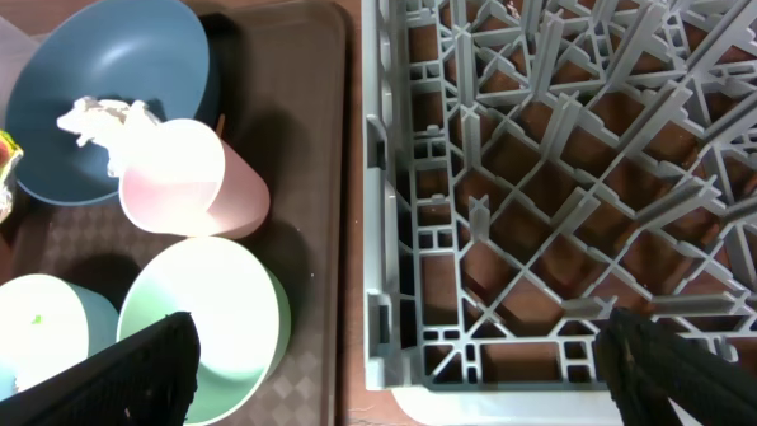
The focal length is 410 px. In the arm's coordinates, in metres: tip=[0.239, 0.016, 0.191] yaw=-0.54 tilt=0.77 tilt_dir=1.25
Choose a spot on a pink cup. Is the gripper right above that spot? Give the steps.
Pink cup: at (194, 195)
Going straight down, the gripper lands at: (452, 337)
Offset right in the image ≈ -0.177 m
Offset up in the image ≈ 0.095 m
Image right, in the arm's axes = (cos(yaw), sin(yaw)) = (cos(-0.54), sin(-0.54)) = (0.858, -0.514)
Image up, in the arm's axes = (-sin(yaw), cos(yaw)) = (0.514, 0.858)
Move = offset right * image right + offset up * image up = -0.177 * (0.858, -0.514) + 0.095 * (0.514, 0.858) = (-0.103, 0.172) m
Goal = tip + move = (0.239, 0.016) + (-0.103, 0.172) = (0.136, 0.188) m
Distance to move = sqrt((-0.103)^2 + 0.172^2) = 0.200 m
Lined up (within 0.02 m)? 0.200 >= 0.02, so no
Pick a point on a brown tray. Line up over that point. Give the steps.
Brown tray: at (278, 42)
Going straight down, the gripper lands at: (452, 337)
Offset right in the image ≈ -0.151 m
Offset up in the image ≈ 0.257 m
Image right, in the arm's axes = (cos(yaw), sin(yaw)) = (cos(-0.54), sin(-0.54)) = (0.858, -0.514)
Image up, in the arm's axes = (-sin(yaw), cos(yaw)) = (0.514, 0.858)
Move = offset right * image right + offset up * image up = -0.151 * (0.858, -0.514) + 0.257 * (0.514, 0.858) = (0.003, 0.298) m
Goal = tip + move = (0.239, 0.016) + (0.003, 0.298) = (0.242, 0.314) m
Distance to move = sqrt(0.003^2 + 0.298^2) = 0.298 m
Already lined up (within 0.02 m)? 0.298 >= 0.02, so no
